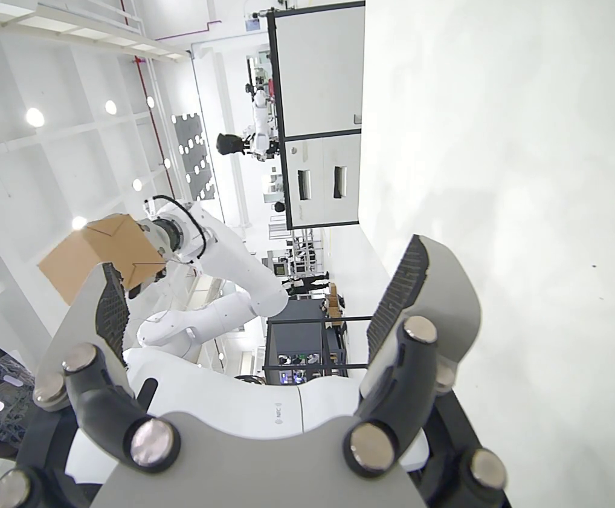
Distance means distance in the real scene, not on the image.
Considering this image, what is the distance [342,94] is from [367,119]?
11.74 inches

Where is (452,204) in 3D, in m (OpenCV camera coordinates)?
(0.177, -0.061, 0.377)

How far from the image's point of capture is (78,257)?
262mm

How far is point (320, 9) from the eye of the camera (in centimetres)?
81.1

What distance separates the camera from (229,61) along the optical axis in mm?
5936

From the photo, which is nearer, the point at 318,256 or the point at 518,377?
the point at 518,377

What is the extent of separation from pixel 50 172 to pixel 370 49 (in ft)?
15.420

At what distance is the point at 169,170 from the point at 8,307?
4.465m

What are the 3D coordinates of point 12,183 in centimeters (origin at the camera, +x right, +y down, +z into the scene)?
(-350.5, -83.6, 288.7)

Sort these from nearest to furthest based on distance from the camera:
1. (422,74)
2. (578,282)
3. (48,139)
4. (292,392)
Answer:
(578,282) < (422,74) < (292,392) < (48,139)

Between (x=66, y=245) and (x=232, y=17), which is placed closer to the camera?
(x=66, y=245)

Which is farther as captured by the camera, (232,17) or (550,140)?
(232,17)

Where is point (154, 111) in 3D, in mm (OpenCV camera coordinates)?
(-3520, -3260, 6129)

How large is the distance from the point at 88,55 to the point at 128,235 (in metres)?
6.302

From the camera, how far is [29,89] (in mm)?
3187

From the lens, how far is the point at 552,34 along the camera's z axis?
206 millimetres

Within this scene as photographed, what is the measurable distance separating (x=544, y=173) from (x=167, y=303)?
21.814ft

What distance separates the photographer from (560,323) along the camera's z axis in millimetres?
230

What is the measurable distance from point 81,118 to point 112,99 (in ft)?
3.297

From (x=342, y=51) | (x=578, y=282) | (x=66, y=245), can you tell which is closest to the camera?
(x=578, y=282)

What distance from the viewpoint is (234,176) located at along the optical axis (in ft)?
21.640

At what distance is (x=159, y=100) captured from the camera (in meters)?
6.062

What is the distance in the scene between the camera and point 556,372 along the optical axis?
23.4cm
